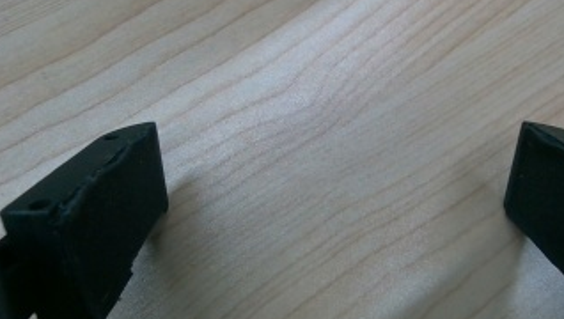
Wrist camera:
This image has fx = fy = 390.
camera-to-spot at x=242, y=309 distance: 3.6 inches
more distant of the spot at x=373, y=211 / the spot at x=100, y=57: the spot at x=100, y=57
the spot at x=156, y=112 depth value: 4.5 inches
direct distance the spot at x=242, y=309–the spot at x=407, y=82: 3.0 inches
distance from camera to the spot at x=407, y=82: 4.4 inches
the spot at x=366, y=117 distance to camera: 4.3 inches
